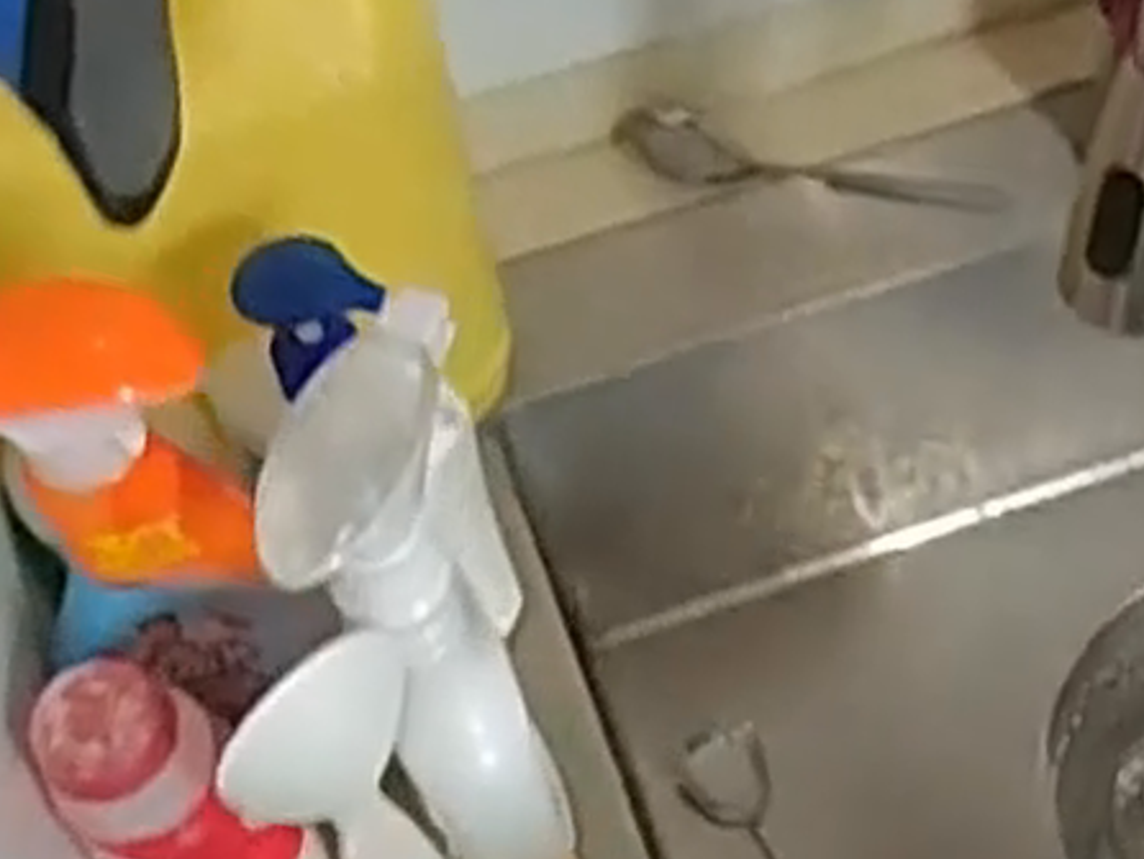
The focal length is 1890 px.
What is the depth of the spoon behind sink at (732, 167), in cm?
87.4
